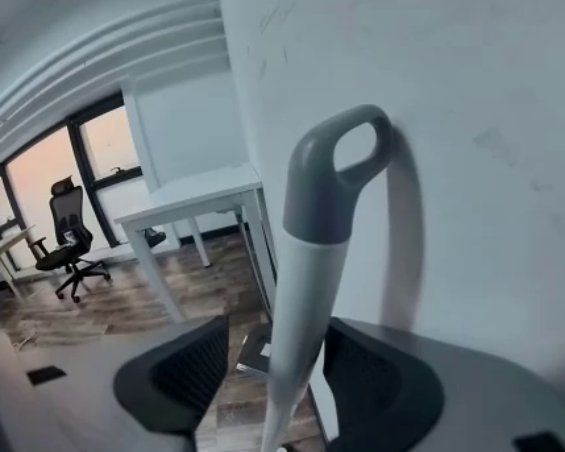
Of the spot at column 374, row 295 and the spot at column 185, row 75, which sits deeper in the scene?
spot at column 185, row 75
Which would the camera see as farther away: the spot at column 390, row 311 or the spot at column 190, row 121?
spot at column 190, row 121
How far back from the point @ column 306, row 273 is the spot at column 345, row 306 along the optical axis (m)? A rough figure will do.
0.07
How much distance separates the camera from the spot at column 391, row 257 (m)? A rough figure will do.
0.08
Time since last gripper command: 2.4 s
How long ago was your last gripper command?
2.4 s ago
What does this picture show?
A white and grey handle with a loop at its top sits between the gripper's black fingers beside a pale wall, in a room with a white table and a black office chair.
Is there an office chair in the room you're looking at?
Yes, there is.
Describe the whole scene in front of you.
A white handle with a grey, looped top stands upright between two black gripper fingers, close to a pale wall. Behind it are a white table, a black office chair on wheels and large dark-framed windows. The floor has a brown and grey wood-plank look.
